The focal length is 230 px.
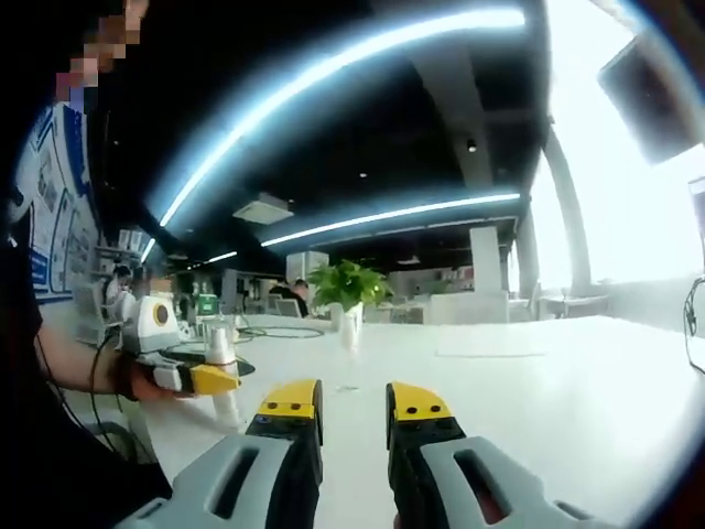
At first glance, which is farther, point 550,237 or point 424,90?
point 550,237

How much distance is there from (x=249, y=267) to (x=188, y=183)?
10.085 ft

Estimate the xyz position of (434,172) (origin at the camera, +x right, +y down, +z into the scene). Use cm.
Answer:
(105.6, -148.9, 315.5)

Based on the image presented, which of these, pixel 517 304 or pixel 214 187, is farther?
pixel 214 187

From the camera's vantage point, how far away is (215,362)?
18.2 centimetres

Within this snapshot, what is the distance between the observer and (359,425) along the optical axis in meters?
0.228

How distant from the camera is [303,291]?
3660mm

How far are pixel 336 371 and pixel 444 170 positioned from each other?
338.2cm

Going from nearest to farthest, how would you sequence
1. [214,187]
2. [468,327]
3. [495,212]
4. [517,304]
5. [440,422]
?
[440,422], [468,327], [517,304], [214,187], [495,212]

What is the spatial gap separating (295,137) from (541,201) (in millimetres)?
3678

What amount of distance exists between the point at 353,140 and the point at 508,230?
4.361m

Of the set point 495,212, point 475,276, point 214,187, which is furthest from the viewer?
point 475,276

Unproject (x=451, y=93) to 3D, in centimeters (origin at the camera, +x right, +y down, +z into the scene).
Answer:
(88.3, -181.1, 172.6)

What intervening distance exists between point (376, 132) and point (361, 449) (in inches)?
115.20

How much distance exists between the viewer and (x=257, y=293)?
17.379 ft

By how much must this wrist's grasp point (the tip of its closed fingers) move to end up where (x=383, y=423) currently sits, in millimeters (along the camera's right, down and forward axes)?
(13, 123, 106)

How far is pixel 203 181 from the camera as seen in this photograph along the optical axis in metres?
2.938

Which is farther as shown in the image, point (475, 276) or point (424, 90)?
point (475, 276)

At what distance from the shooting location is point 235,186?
10.710 feet

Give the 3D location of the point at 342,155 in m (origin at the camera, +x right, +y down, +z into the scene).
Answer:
(-0.289, -1.561, 2.857)

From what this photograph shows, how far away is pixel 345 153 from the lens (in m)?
2.813

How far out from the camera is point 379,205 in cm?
410.2

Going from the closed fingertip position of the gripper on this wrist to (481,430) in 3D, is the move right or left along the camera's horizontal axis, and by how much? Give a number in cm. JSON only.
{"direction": "right", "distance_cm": 11.6}

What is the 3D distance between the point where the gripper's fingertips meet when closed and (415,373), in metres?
0.344

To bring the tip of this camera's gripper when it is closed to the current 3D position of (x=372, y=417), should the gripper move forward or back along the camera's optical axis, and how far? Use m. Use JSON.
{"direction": "forward", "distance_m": 0.123}

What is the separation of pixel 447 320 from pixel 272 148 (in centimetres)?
285.3

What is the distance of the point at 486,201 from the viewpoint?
3681 mm
